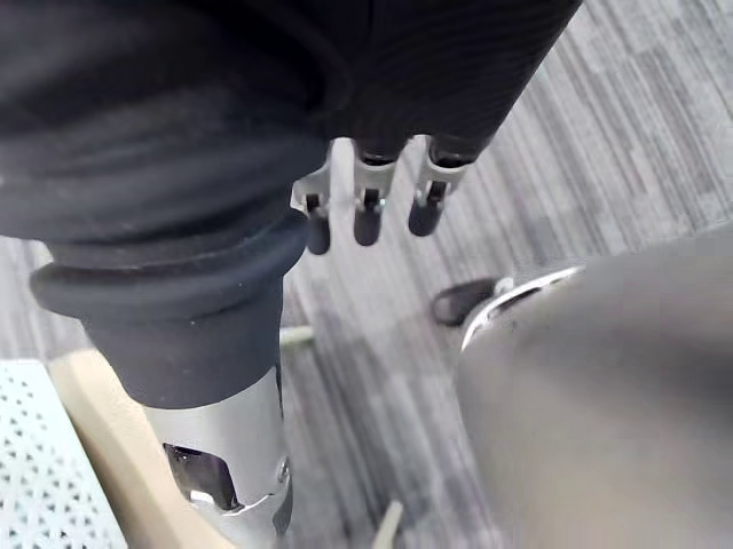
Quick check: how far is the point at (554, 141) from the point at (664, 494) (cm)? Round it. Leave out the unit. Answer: 59
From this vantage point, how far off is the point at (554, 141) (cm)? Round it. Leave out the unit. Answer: 56
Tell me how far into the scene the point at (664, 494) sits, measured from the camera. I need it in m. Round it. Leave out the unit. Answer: 0.11
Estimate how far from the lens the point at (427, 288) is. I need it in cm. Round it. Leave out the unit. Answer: 59
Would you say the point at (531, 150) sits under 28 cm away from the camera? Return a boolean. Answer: false
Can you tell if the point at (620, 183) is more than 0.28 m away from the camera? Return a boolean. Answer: true
